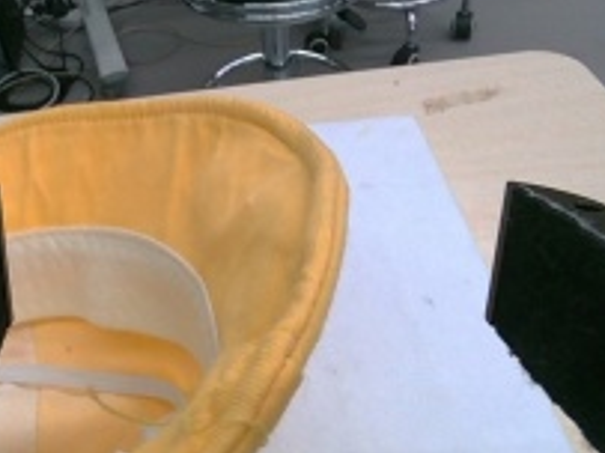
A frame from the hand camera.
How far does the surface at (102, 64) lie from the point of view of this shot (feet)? 5
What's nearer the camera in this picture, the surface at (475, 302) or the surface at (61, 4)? surface at (475, 302)
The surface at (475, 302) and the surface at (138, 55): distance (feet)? 5
